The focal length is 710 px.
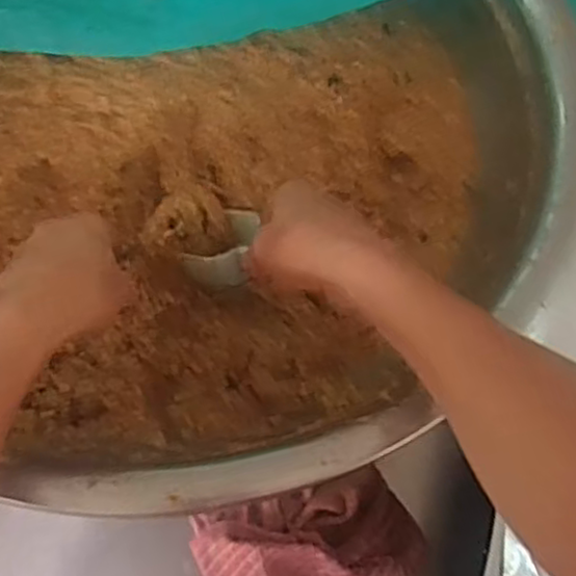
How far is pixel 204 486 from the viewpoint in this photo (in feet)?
1.316

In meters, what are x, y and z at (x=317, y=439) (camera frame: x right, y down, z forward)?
(0.015, 0.086, 0.423)

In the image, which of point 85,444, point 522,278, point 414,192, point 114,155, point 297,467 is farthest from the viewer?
point 414,192

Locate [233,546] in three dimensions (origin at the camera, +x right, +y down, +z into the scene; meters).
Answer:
(-0.040, 0.180, 0.516)

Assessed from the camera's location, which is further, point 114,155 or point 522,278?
point 114,155

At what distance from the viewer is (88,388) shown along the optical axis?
1.864 feet

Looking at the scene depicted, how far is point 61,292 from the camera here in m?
0.379

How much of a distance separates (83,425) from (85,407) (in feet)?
0.048

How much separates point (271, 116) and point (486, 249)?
217 millimetres

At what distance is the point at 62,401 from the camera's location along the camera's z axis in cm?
56.7

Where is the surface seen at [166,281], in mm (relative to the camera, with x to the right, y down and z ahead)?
(-103, -6, 591)

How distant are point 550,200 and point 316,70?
245mm

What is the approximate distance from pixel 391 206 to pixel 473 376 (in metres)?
0.318

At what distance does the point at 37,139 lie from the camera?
0.584m

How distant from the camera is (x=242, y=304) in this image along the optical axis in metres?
0.611

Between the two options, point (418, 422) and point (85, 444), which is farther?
point (85, 444)

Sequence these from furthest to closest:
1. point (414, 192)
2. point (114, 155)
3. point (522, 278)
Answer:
point (414, 192)
point (114, 155)
point (522, 278)

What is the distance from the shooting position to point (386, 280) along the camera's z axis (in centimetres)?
39.5

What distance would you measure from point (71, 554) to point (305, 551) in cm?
17.6

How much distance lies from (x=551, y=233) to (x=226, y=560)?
1.041 feet

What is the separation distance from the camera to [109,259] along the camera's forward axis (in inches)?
16.65

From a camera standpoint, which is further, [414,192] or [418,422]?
[414,192]

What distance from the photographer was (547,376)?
343 millimetres
